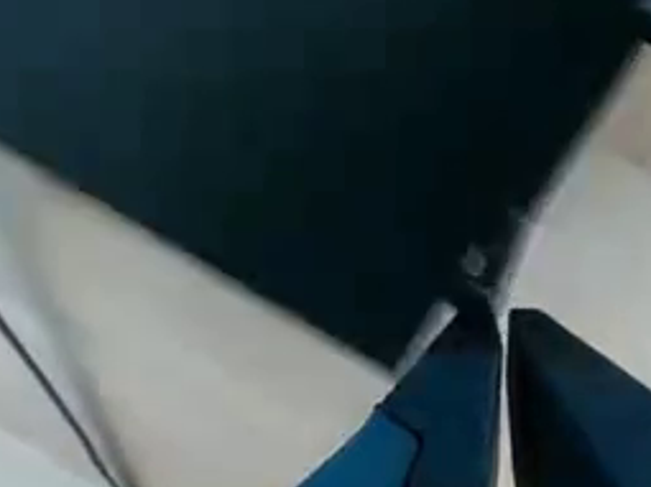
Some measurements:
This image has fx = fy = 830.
Do you think the surface at column 583, row 460 or the surface at column 54, row 319 is closer to the camera? -> surface at column 583, row 460
Is the surface at column 151, row 258 nearer to the camera than the surface at column 552, row 470, or the other way round? -> surface at column 552, row 470
What's the camera's distance to the surface at column 187, row 348, in mm? Digits only. -> 176
